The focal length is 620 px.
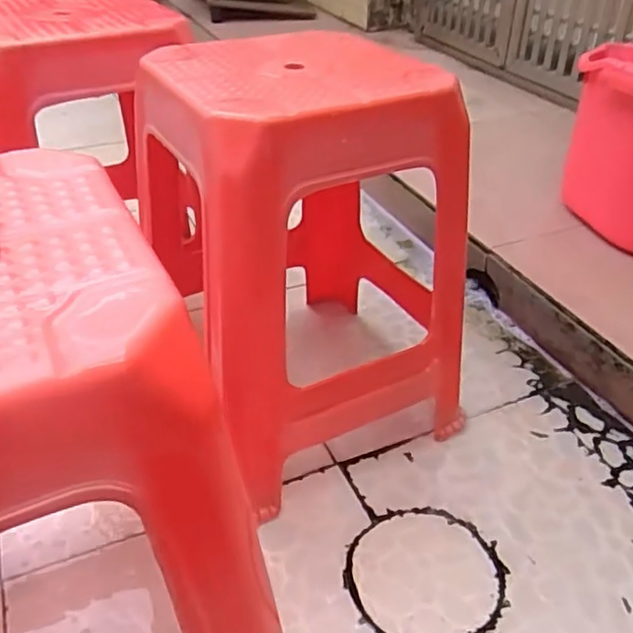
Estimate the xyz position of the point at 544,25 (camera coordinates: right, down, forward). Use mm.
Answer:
(562, -717, 1534)

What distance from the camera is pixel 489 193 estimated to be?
127.9cm

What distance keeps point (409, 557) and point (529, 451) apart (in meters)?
0.231

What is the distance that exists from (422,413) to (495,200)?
59.1 cm

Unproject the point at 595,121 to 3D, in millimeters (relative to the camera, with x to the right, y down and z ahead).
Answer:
(448, -314, 1003)

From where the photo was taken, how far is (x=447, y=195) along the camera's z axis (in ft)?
2.102

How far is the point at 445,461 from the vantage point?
0.802m

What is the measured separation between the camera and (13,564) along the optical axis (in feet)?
2.182

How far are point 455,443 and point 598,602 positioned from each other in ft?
0.804

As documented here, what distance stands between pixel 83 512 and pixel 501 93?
59.46 inches

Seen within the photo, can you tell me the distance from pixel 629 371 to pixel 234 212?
1.933 ft

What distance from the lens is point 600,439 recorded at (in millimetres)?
829

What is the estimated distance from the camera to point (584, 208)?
1.112 meters

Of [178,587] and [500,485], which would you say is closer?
[178,587]

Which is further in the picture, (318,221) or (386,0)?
(386,0)

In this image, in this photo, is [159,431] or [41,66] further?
[41,66]

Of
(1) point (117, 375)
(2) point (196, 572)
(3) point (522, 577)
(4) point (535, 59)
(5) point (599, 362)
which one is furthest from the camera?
(4) point (535, 59)

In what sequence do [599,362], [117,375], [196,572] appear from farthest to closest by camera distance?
[599,362] → [196,572] → [117,375]

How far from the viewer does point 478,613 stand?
0.642m

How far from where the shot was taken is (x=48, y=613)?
2.060 ft

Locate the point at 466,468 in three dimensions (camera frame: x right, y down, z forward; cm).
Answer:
(19.1, 19.4, 79.4)

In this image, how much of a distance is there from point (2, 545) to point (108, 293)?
51.9cm

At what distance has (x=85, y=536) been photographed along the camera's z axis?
0.687m
